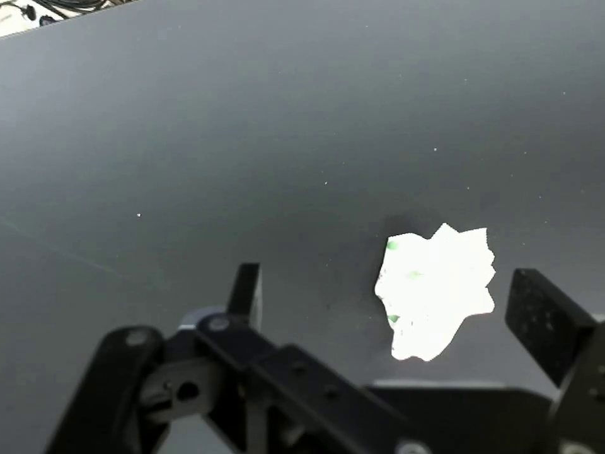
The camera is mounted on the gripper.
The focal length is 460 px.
- How far back from the lens is the cloth @ 440,289, in centimetres?
- 54.9 cm
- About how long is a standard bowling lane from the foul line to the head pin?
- About 60 feet (18 metres)
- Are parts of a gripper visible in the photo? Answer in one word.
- Yes
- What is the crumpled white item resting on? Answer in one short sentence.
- It is resting on a dark, flat surface.
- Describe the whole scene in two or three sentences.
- A crumpled white piece of material with a few green marks and some jagged edges lies on a dark, mostly bare surface. Black gripper parts reach in from the bottom and right of the view. Some dark cables are visible in the top left corner.
